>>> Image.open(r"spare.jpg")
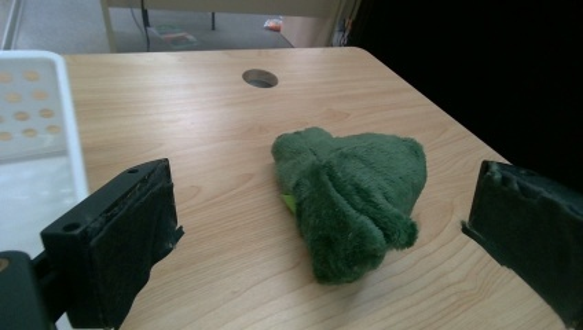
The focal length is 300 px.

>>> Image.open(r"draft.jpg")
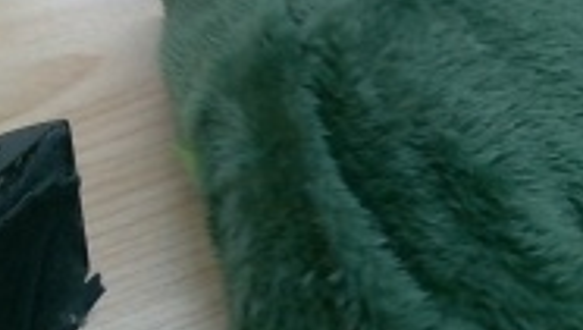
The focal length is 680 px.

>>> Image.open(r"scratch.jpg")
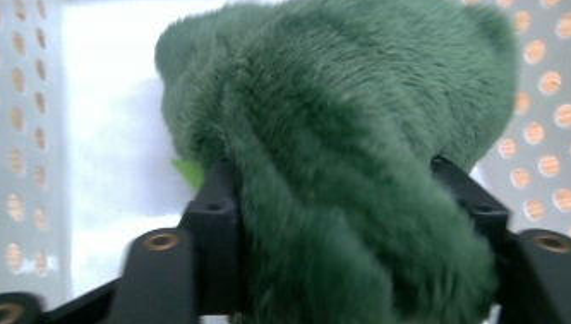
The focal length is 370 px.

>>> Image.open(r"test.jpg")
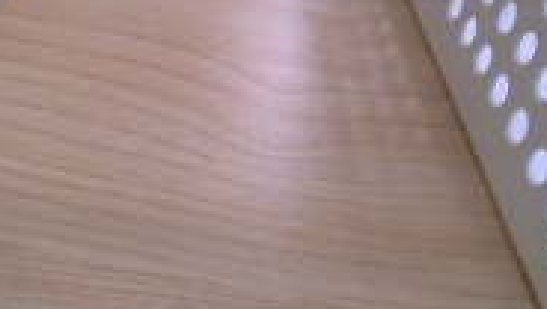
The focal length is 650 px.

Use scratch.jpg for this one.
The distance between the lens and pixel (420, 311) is 2.8 in.
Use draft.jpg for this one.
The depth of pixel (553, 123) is 3.7 in.
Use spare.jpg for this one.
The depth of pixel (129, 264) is 2.6 in.
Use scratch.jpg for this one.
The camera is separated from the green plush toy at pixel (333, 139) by 3.3 in.
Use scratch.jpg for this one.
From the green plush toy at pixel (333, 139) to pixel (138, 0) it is 6.2 in.
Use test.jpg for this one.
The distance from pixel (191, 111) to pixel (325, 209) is 1.8 in.
